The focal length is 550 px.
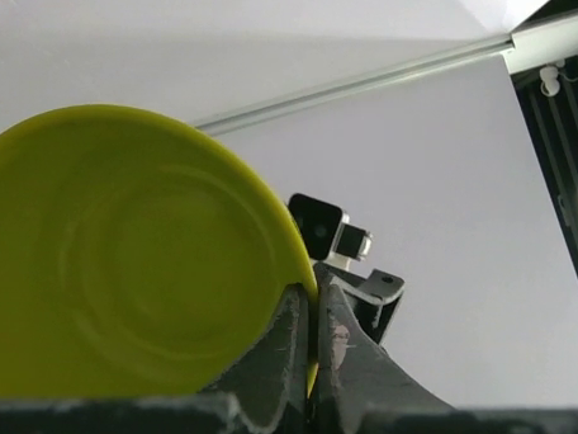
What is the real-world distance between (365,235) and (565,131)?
2.783m

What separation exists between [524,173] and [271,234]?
0.988 meters

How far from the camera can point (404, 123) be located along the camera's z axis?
1011 mm

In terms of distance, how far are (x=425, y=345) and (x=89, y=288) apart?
35.13 inches

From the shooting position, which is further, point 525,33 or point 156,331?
point 525,33

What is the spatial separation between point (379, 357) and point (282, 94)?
33.91 inches

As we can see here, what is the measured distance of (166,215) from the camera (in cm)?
18.7

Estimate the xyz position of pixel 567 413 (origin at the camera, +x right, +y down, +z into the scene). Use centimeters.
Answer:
(1.7, 1.2, 3.3)

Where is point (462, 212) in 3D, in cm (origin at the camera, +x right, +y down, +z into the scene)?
(32.7, -0.8, 101.4)

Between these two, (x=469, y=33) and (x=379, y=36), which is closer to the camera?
(x=379, y=36)

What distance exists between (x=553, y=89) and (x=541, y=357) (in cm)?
198.4

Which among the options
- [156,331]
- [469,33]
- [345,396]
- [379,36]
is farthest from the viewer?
[469,33]

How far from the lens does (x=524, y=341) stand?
101.4 cm

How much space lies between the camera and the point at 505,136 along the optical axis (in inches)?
40.59

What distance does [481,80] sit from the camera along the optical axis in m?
1.031

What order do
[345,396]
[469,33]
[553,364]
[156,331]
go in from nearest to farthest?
[345,396], [156,331], [469,33], [553,364]

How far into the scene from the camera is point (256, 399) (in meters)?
0.074

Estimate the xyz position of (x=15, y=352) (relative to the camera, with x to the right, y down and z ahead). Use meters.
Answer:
(-0.085, 0.042, 0.176)

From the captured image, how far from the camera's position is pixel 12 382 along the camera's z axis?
6.77 inches

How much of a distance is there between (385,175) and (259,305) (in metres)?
0.845

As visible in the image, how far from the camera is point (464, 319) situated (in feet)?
3.295

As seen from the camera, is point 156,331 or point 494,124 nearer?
point 156,331

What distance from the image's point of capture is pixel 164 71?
0.655m
